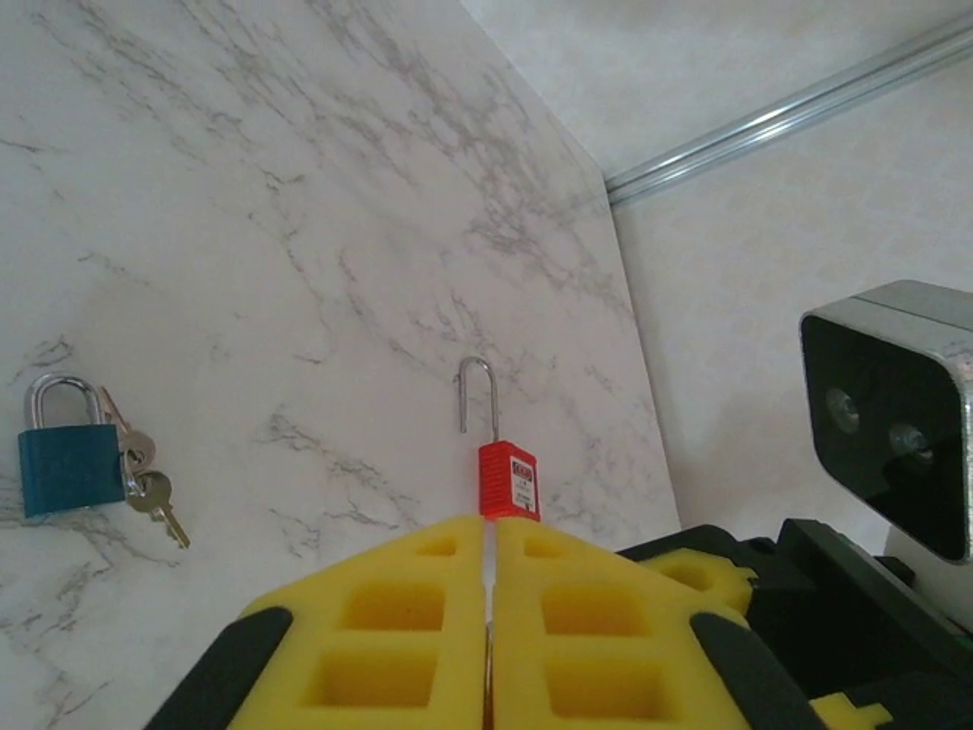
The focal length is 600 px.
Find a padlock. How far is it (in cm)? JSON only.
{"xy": [69, 463], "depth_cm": 17.0}
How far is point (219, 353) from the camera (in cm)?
23.6
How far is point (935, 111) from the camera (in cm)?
67.7
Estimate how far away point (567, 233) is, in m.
0.641
